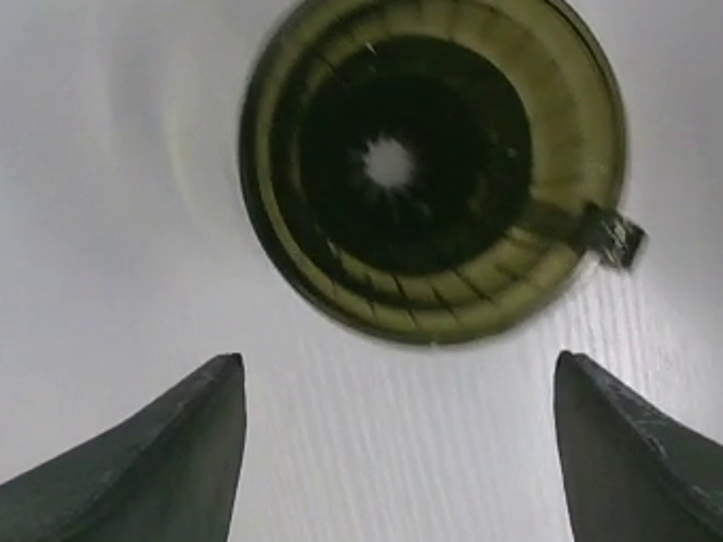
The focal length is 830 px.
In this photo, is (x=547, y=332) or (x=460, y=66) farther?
(x=547, y=332)

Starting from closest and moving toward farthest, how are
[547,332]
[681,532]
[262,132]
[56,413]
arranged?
[681,532] → [262,132] → [56,413] → [547,332]

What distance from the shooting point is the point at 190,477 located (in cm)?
11.4

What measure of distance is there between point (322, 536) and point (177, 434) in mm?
213

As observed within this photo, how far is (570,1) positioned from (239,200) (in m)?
0.142

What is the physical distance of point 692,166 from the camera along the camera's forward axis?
0.314 m

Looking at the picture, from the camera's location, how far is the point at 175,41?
0.287m

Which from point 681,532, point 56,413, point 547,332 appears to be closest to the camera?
point 681,532

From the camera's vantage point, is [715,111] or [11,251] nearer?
[11,251]

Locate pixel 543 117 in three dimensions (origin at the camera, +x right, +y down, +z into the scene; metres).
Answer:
(0.055, -0.046, 0.246)

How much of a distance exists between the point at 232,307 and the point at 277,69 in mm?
106

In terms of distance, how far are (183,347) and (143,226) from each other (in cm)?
4.4

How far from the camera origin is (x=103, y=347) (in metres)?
0.291

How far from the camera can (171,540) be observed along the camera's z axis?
0.344 ft

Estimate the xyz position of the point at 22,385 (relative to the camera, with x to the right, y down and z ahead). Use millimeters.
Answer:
(-115, 39, 289)

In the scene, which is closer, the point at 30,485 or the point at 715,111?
the point at 30,485

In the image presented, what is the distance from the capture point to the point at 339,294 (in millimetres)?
226

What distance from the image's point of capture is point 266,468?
0.302m

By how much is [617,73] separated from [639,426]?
23.2 cm

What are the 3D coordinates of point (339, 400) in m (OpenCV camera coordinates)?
(-0.008, 0.047, 0.304)

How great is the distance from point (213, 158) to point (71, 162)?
4.7 centimetres

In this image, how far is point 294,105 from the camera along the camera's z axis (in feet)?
0.761

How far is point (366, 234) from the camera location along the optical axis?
0.919ft
